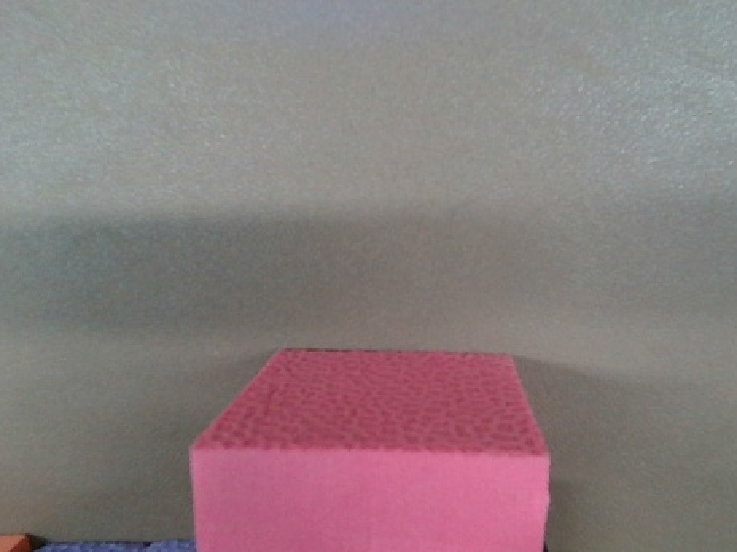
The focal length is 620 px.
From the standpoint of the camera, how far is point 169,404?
0.169 m

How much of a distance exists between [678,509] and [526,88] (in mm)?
114

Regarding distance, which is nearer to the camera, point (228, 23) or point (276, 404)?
point (276, 404)

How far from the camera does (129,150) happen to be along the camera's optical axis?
0.159 meters

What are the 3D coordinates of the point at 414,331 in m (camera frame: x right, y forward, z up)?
(0.012, 0.155, -0.014)

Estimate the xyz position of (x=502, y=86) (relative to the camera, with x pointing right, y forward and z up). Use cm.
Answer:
(3.1, 14.3, 4.4)

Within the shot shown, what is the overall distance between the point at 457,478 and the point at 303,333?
0.227 feet

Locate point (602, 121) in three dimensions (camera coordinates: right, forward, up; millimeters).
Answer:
(55, 140, 36)

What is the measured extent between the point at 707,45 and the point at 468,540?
119 millimetres

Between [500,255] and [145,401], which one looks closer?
[500,255]

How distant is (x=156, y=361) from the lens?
0.167m

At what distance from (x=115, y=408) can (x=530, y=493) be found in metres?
0.119

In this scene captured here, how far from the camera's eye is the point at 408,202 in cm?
15.0

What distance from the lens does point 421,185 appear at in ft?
0.487

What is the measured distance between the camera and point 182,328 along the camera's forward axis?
0.164 m

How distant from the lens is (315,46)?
148 mm

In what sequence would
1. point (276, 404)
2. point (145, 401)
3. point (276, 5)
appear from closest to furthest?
point (276, 404) → point (276, 5) → point (145, 401)

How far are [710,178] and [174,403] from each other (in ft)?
0.482

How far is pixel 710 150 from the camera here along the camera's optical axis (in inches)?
5.41

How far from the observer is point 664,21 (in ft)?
0.443

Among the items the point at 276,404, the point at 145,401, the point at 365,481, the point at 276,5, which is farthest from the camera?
the point at 145,401

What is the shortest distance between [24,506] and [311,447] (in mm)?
124
